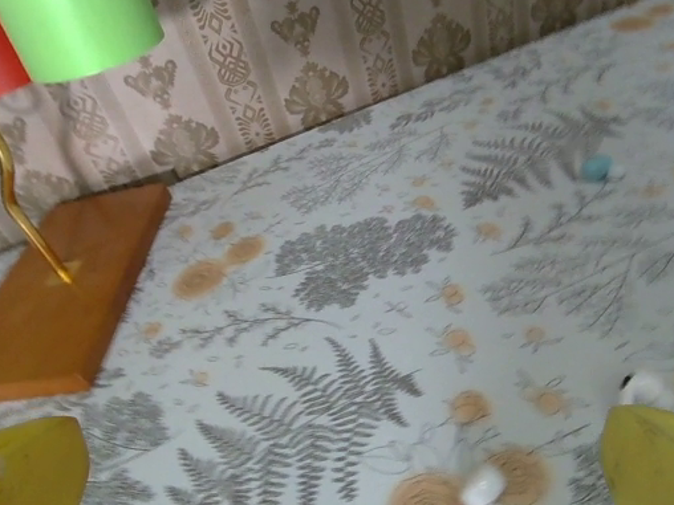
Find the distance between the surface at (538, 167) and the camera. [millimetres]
The depth is 394 millimetres.
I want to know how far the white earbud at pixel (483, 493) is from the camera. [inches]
I'd say 8.7 inches.
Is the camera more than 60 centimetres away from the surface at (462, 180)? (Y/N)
N
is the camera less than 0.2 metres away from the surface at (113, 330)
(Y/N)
N
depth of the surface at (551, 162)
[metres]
Maybe 0.396 metres.
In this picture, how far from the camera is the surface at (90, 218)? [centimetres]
That's 46.3 centimetres.
